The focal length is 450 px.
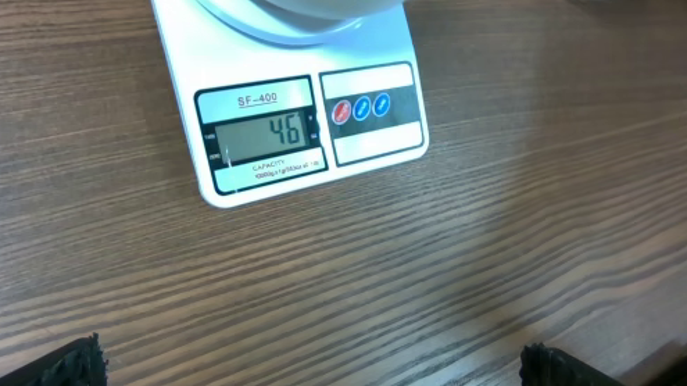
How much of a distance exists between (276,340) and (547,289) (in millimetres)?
224

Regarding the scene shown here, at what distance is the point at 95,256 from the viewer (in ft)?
0.71

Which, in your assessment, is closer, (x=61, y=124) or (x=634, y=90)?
(x=61, y=124)

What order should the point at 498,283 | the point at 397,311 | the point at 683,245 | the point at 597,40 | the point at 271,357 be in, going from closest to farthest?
the point at 271,357 < the point at 397,311 < the point at 498,283 < the point at 597,40 < the point at 683,245

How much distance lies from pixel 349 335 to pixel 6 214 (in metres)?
0.19

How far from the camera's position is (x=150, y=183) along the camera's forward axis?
233mm

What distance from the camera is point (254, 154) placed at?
0.24 metres

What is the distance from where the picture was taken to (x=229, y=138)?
9.26 inches

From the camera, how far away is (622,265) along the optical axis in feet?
1.32

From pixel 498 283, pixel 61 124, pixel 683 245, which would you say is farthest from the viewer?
pixel 683 245

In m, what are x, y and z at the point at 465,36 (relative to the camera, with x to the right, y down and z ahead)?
(0.091, -0.116, 0.343)

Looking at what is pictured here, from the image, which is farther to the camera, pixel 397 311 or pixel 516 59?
pixel 516 59

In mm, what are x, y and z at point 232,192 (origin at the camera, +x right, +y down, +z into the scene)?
(-59, 0, 236)

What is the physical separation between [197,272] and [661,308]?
421 millimetres

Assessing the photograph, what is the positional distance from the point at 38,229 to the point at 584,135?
1.329 feet

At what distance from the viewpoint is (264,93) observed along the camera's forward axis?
244 mm

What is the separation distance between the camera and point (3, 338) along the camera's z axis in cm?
19.7

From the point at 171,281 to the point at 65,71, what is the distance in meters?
0.12

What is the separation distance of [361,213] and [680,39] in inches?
16.60

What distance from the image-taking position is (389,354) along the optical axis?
11.31 inches

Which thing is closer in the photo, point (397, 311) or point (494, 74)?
point (397, 311)

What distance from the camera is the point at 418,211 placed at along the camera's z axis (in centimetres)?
30.8

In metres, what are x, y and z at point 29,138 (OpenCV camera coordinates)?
(-0.151, -0.026, 0.210)
